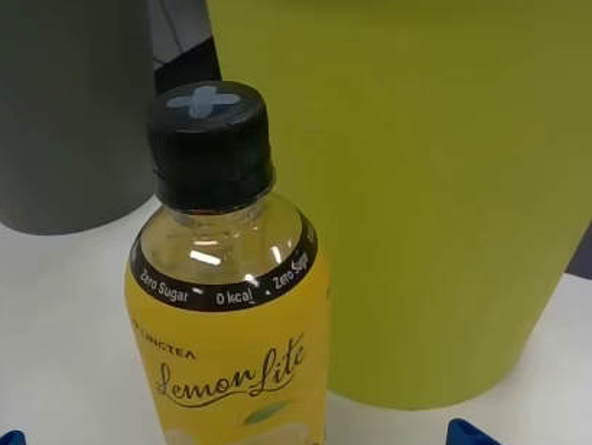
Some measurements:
Scanning the photo bottom row first and moving up, which gets encountered earlier, the bottle located at <227, 307> or the black cap located at <210, 146>?
Answer: The bottle.
To photograph it on a seamless paper sweep, which of the black cap located at <210, 146> or the bottle located at <227, 307> would need the shorter sheet?
Answer: The black cap.
Would placing the bottle located at <227, 307> require less free space than placing the black cap located at <210, 146>?
Answer: No.
